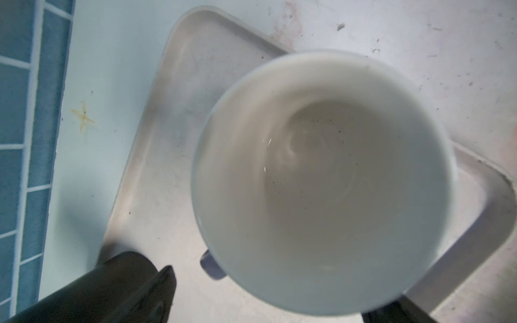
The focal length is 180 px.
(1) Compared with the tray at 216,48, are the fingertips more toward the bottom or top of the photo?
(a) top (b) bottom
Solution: (b) bottom
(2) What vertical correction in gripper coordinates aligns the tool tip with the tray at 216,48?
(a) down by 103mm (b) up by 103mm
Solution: (b) up by 103mm
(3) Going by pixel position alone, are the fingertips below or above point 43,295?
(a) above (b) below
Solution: (a) above
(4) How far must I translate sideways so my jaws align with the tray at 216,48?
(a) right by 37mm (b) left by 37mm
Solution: (b) left by 37mm
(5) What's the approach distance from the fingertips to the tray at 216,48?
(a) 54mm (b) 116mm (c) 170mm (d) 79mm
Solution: (b) 116mm
